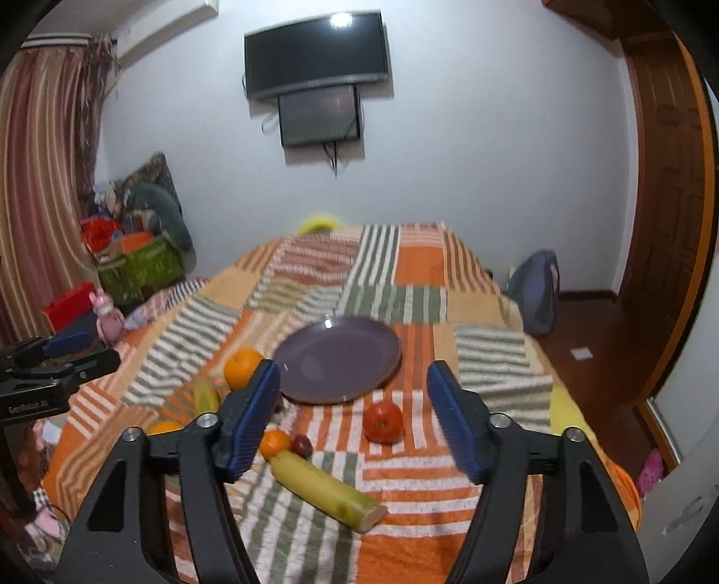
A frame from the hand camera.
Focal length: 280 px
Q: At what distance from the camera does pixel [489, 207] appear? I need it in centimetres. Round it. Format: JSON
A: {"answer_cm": 131}
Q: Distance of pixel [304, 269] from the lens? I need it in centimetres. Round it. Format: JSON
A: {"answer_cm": 64}
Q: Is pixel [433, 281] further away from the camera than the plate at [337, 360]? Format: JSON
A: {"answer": true}
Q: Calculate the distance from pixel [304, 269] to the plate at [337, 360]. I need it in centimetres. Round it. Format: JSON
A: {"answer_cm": 30}
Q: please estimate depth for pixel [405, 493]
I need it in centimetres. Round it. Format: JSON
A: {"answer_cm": 20}
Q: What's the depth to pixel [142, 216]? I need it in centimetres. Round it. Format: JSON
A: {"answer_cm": 126}
